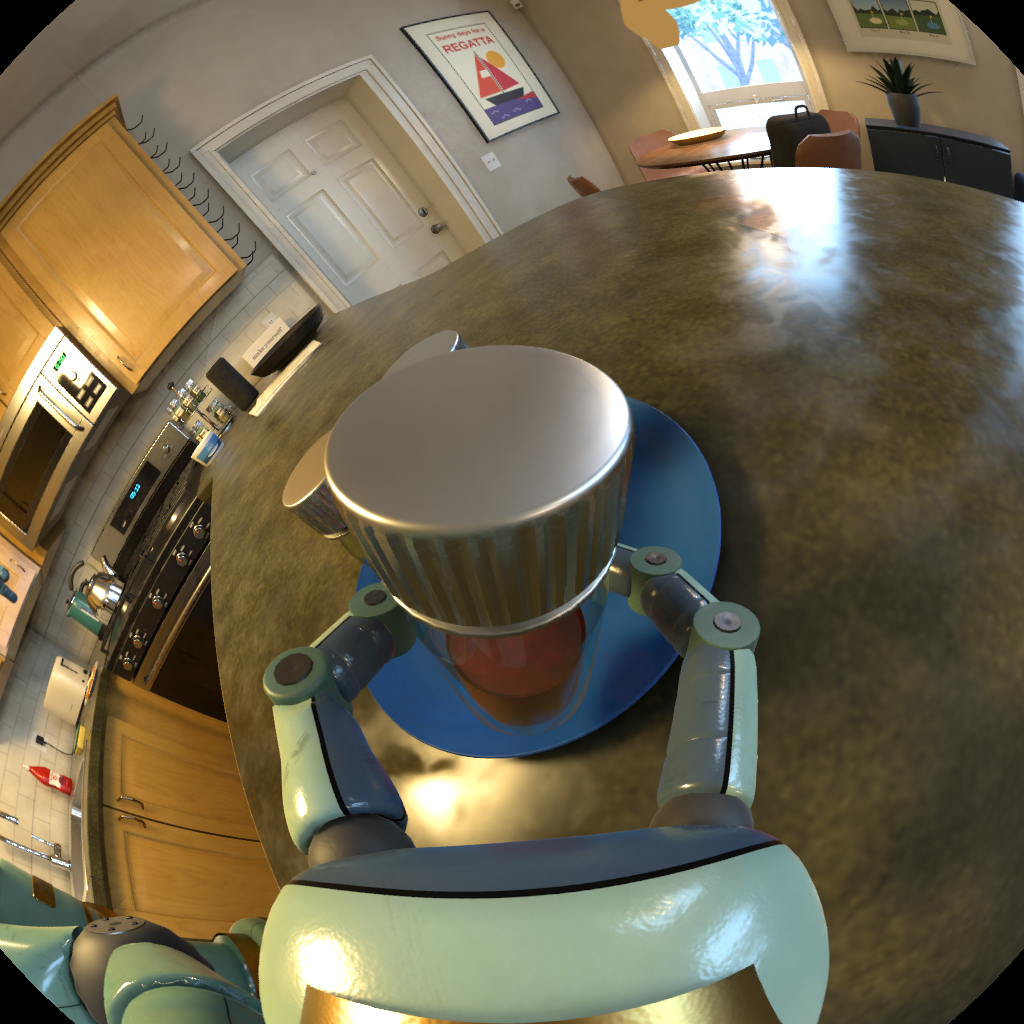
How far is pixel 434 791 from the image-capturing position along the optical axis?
5.93 inches

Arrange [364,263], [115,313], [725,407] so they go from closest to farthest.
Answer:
1. [725,407]
2. [115,313]
3. [364,263]

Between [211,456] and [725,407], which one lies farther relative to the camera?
[211,456]

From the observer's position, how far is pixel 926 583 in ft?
0.306

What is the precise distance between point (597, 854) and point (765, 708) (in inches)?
4.84

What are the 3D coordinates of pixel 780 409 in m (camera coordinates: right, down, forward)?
(0.137, -0.052, 0.171)

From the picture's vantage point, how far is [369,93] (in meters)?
1.244

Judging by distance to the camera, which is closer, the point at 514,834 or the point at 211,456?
the point at 514,834

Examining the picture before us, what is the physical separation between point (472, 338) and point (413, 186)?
7.646 feet

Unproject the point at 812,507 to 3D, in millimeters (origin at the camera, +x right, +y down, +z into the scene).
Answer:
(126, -2, 138)

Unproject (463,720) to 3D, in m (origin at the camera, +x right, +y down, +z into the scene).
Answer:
(-0.020, 0.086, 0.152)

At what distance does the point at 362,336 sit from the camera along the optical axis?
0.735m

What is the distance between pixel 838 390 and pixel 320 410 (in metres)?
0.630

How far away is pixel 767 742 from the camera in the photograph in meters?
0.102

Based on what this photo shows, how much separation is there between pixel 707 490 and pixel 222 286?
5.631ft

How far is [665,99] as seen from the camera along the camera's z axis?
159.5cm

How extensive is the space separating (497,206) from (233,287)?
1.582 metres

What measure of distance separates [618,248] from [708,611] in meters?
0.458

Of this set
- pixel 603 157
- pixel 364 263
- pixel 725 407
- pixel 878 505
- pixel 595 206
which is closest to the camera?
pixel 878 505

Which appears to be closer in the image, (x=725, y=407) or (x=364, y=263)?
(x=725, y=407)

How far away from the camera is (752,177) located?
0.366 meters

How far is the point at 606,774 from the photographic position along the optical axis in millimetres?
124

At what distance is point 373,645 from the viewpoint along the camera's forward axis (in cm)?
6.7
